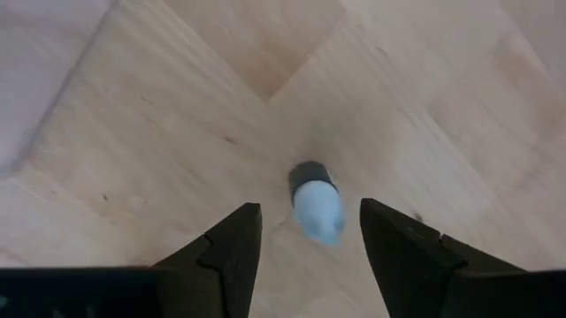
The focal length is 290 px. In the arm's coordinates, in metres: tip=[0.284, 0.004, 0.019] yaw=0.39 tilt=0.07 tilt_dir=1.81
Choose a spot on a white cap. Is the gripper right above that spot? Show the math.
White cap: pixel (316, 209)
Spot straight below the gripper: (309, 198)
Gap right in the picture ≈ 0.002 m
Gap up in the picture ≈ -0.003 m
Picture right, in the arm's axes = (cos(yaw), sin(yaw)) = (cos(0.39), sin(0.39)) = (0.925, 0.380)
Picture up, in the arm's axes = (-sin(yaw), cos(yaw)) = (-0.380, 0.925)
Move = gap right · picture right + gap up · picture up = 0.002 · (0.925, 0.380) + (-0.003) · (-0.380, 0.925) = (0.003, -0.002) m
New position = tip + move = (0.284, 0.004) + (0.003, -0.002) = (0.287, 0.002) m
Length of the move = √(0.003² + (-0.002)²) = 0.004 m
Lined up (within 0.02 m)? 0.004 < 0.02, so yes
